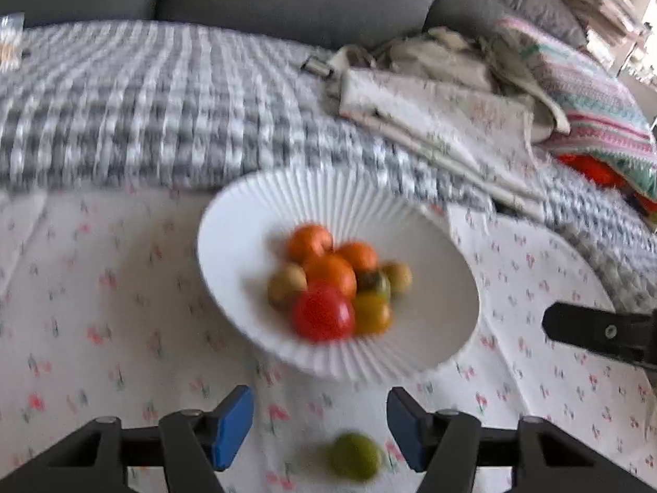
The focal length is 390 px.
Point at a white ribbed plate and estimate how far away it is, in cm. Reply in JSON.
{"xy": [248, 224], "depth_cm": 28.7}
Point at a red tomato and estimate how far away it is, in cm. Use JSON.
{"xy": [324, 316], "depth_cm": 22.5}
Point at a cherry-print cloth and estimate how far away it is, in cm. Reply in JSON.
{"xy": [54, 313], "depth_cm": 22.2}
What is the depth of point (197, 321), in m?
0.25
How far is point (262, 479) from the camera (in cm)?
19.7
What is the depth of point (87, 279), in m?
0.25
